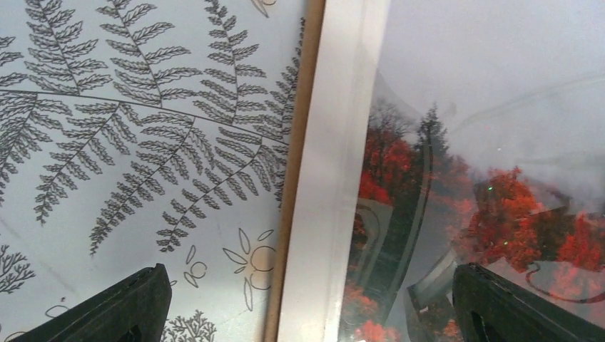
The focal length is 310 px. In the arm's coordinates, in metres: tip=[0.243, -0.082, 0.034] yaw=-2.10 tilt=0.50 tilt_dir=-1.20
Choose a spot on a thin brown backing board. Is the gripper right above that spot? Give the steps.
Thin brown backing board: at (303, 90)
Spot straight below the gripper: (287, 255)
Gap right in the image ≈ 0.007 m
Gap up in the image ≈ 0.065 m
Image right, in the arm's axes = (cos(yaw), sin(yaw)) = (cos(-2.10), sin(-2.10)) = (-0.505, -0.863)
Image up, in the arm's axes = (-sin(yaw), cos(yaw)) = (0.863, -0.505)
Move = gap right × image right + gap up × image up = 0.007 × (-0.505, -0.863) + 0.065 × (0.863, -0.505) = (0.053, -0.039) m
Target = tip + move = (0.243, -0.082) + (0.053, -0.039) = (0.296, -0.121) m
Length of the move = √(0.053² + (-0.039)²) = 0.066 m
Lined up (within 0.02 m)? 0.066 ≥ 0.02, so no
